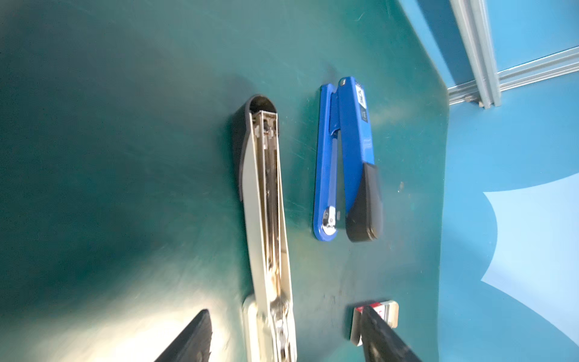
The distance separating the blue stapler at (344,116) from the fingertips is 170 mm.
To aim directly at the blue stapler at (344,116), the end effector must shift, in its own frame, up.
